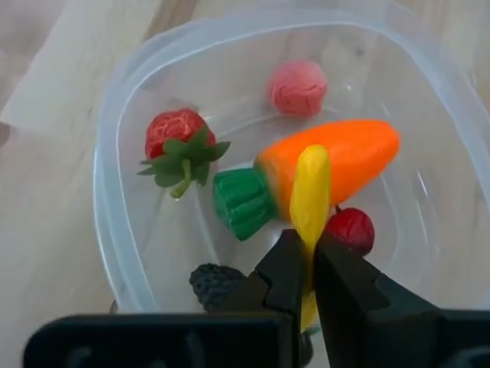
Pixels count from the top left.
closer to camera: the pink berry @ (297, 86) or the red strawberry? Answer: red strawberry
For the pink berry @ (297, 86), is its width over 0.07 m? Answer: No
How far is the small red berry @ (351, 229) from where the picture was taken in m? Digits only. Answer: 0.165
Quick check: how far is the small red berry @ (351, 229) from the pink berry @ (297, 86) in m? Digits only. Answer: 0.079
